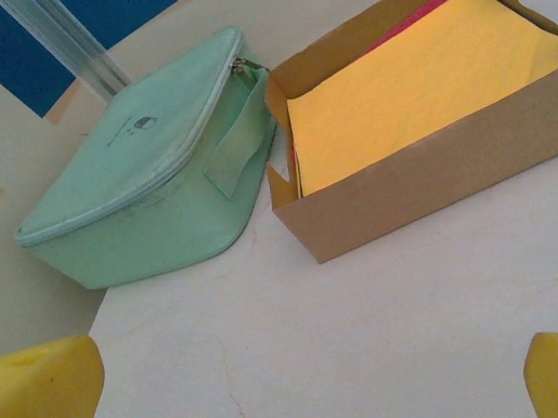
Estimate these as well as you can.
| depth to the surface at (x=548, y=323) | 18.4 cm. |
| estimated depth of the mint pouch at (x=143, y=194) | 32.4 cm. |
| nearer item, the surface at (x=549, y=199) vs the surface at (x=491, y=42) | The surface at (x=549, y=199). |
